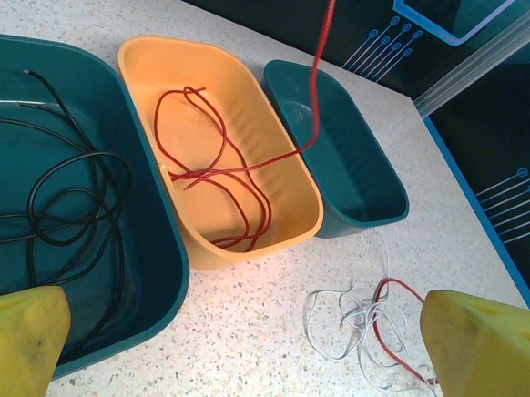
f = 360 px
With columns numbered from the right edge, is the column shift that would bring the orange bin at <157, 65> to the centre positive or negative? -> Negative
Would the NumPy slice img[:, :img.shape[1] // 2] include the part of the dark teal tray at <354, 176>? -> No
